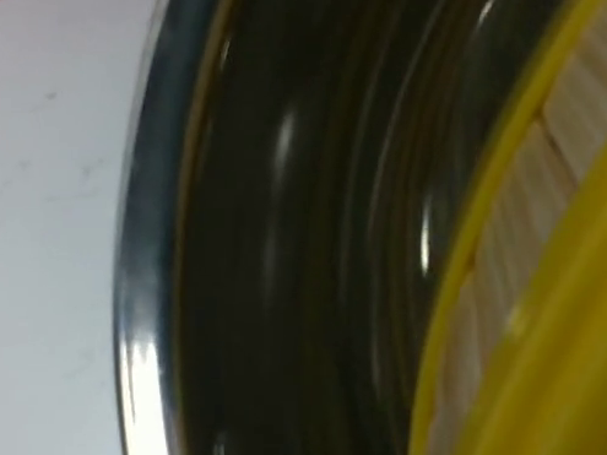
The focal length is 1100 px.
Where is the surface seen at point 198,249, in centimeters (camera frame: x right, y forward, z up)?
(-1.4, 14.6, -0.3)

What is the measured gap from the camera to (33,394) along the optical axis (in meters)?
0.225

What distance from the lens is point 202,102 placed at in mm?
137

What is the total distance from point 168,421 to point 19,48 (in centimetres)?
9.3

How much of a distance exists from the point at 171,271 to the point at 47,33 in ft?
0.276

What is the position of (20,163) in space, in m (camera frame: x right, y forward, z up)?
(-0.053, 0.216, 0.012)

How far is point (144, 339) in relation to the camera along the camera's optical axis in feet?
0.472

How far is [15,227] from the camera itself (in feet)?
0.717

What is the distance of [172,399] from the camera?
5.73 inches

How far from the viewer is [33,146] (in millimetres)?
215

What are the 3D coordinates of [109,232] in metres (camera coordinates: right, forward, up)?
(-0.037, 0.217, -0.001)

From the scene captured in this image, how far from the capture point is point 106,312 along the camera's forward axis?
0.733 ft

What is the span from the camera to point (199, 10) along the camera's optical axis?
13.5 centimetres

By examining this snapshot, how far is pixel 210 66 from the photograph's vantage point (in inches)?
5.38
